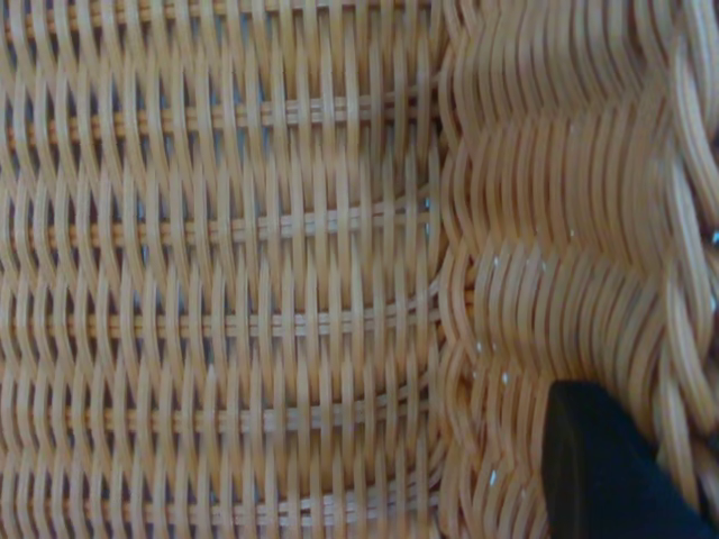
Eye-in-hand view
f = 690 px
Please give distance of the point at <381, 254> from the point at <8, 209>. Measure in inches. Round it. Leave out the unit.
4
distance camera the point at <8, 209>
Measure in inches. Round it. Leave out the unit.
7
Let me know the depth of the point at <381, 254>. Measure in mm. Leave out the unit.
171
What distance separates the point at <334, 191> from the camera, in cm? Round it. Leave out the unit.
17
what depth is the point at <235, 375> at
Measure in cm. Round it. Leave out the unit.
18
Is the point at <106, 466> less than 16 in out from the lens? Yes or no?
yes
